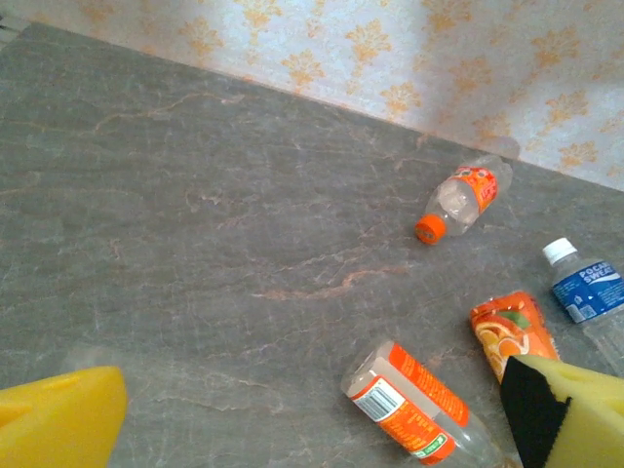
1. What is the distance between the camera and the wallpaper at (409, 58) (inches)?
19.3
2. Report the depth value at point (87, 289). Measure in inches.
12.9
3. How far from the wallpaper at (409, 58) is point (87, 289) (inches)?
17.8
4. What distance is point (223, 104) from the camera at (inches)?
19.6
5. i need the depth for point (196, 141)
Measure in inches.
17.7
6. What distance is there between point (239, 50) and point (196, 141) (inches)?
6.2
